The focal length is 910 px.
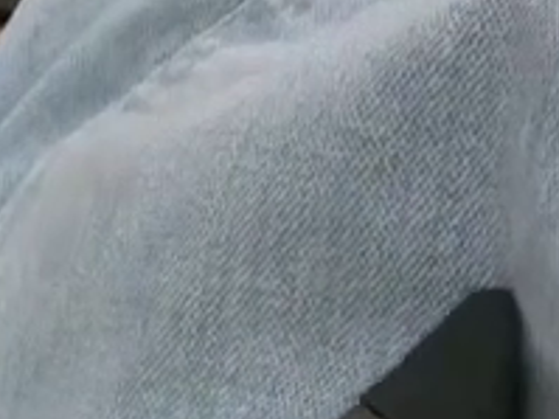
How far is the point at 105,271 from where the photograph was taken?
0.465ft

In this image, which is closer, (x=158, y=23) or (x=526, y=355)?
(x=526, y=355)

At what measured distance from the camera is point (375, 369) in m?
0.11

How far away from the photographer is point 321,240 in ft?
0.39

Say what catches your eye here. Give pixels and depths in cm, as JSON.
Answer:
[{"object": "light blue denim jeans", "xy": [523, 85], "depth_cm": 10.0}]

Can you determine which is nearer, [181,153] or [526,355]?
[526,355]

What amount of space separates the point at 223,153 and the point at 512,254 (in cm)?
4.5

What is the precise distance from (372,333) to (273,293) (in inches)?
0.57

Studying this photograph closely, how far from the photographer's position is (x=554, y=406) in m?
0.09

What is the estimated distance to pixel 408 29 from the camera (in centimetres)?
11.3

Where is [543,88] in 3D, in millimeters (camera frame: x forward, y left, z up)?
(97, -29, 13)

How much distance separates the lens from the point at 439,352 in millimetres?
84

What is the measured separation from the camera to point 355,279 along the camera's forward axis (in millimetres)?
116

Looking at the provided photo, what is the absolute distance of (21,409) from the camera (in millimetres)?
152

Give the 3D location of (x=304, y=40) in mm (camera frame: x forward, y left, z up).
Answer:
(137, -4, 25)

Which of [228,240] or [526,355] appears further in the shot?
[228,240]
